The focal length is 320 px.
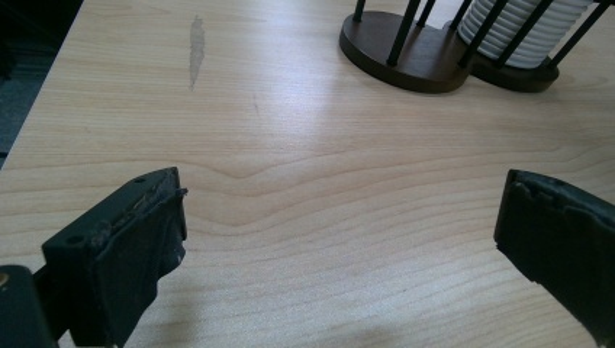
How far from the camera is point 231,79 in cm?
19.2

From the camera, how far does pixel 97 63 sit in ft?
0.579

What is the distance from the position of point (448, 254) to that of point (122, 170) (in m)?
0.147

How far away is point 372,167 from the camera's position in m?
0.166

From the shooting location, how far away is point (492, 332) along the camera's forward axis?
11.9cm

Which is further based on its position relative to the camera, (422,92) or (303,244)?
(422,92)

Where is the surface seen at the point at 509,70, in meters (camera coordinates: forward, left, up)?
(0.256, -0.166, 0.085)

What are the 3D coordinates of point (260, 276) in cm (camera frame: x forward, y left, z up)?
(11.6, 1.7, -3.8)

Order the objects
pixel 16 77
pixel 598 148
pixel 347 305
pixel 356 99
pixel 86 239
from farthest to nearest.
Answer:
pixel 16 77, pixel 598 148, pixel 356 99, pixel 347 305, pixel 86 239

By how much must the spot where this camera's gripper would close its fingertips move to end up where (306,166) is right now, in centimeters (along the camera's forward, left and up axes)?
(4.5, 1.0, 0.6)

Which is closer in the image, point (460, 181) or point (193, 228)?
point (193, 228)

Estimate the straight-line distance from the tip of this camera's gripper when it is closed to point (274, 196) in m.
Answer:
0.039

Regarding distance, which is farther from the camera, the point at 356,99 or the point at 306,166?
the point at 356,99

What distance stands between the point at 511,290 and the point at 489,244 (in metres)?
0.022

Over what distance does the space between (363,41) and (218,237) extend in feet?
0.604

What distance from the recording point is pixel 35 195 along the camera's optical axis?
0.119 metres

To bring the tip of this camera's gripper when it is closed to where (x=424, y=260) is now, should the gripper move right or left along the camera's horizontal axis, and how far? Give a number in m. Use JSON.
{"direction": "right", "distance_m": 0.040}

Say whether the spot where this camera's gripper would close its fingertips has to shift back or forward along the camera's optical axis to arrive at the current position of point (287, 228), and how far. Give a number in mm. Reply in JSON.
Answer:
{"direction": "forward", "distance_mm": 20}

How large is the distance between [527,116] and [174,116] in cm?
24.5

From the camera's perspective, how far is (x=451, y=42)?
0.269 m

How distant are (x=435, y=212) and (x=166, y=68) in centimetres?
17.1

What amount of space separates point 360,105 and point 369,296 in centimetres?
12.2

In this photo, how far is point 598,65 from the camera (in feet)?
1.113

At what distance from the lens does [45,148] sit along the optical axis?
0.437 ft

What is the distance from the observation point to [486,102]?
237mm

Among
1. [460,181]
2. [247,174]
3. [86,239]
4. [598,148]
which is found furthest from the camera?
[598,148]

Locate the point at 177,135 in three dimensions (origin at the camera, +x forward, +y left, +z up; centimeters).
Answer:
(15.3, 6.3, 1.9)
